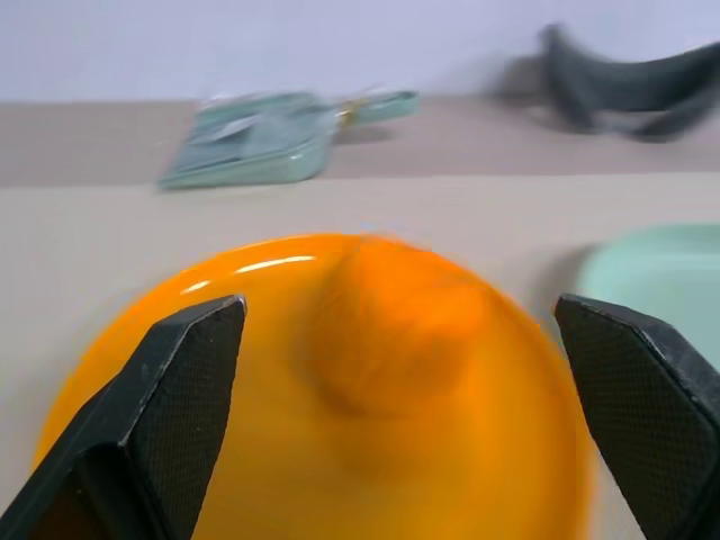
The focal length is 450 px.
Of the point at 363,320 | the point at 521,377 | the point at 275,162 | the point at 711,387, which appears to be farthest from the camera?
the point at 275,162

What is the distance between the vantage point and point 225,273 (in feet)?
0.716

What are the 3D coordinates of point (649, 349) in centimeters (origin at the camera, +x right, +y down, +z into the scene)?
(4.6, 1.2, 6.9)

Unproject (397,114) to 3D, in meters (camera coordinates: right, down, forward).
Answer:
(0.033, -0.134, 0.371)

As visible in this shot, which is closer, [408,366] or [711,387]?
[711,387]

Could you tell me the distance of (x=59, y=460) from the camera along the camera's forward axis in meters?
0.055

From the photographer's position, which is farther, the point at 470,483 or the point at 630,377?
the point at 470,483

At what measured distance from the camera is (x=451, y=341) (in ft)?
0.477

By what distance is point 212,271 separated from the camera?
215mm

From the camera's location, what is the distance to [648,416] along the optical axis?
0.069m

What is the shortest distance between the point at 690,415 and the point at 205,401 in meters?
0.075

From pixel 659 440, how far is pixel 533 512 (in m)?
0.090

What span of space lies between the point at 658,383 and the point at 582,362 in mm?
23

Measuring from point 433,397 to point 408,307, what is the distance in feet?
0.143

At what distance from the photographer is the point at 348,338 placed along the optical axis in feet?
0.483

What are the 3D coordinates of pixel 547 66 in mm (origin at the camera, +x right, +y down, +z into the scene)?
(176, -191, 406)

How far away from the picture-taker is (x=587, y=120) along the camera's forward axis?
40.4cm

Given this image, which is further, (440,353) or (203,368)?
(440,353)

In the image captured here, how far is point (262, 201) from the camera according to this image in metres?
0.302

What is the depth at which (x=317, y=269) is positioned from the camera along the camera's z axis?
22.9 cm

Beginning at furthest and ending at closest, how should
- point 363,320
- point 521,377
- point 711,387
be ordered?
point 521,377, point 363,320, point 711,387

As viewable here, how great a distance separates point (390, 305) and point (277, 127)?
10.56 inches
